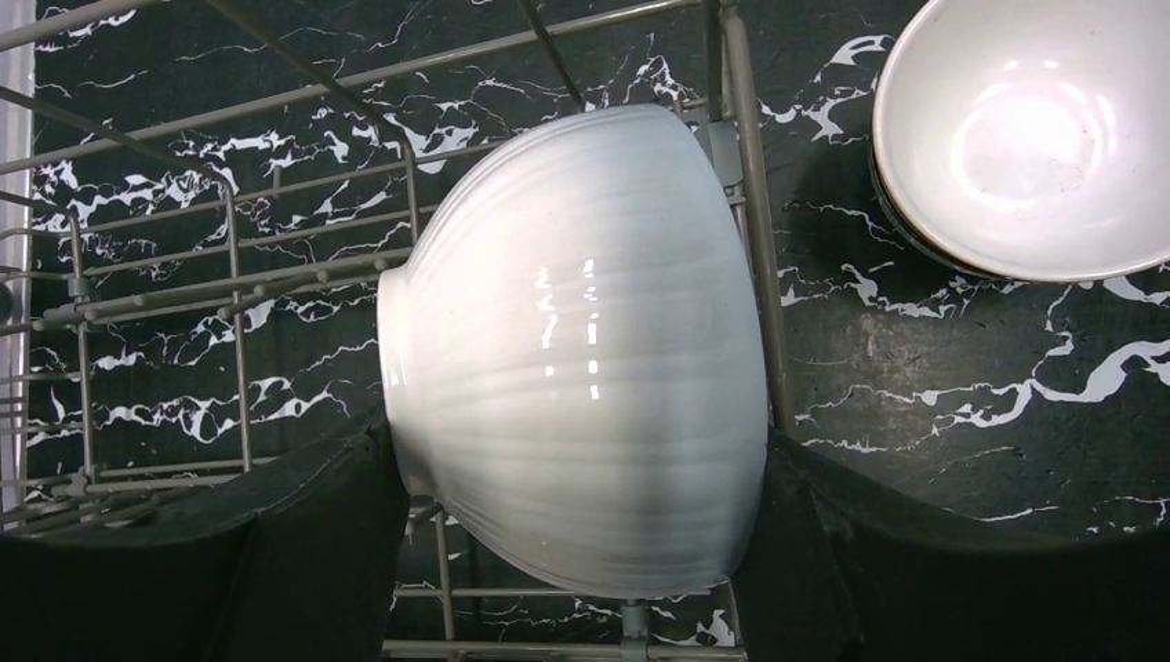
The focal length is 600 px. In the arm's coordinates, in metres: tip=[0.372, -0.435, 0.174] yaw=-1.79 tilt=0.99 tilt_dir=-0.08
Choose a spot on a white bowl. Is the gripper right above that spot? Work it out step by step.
White bowl: pixel (1021, 130)
Going straight down, the gripper lands at: (564, 407)
Gap right in the picture ≈ 0.155 m
Gap up in the picture ≈ 0.102 m
Picture right, in the arm's axes = (cos(yaw), sin(yaw)) = (cos(-1.79), sin(-1.79)) = (-0.217, -0.976)
Picture up, in the arm's axes = (-sin(yaw), cos(yaw)) = (0.976, -0.217)
Move = gap right · picture right + gap up · picture up = 0.155 · (-0.217, -0.976) + 0.102 · (0.976, -0.217) = (0.066, -0.173) m
Goal = tip + move = (0.372, -0.435) + (0.066, -0.173) = (0.438, -0.608) m
Distance to move = √(0.066² + (-0.173)²) = 0.185 m
Lined up (within 0.02 m)? 0.185 ≥ 0.02, so no
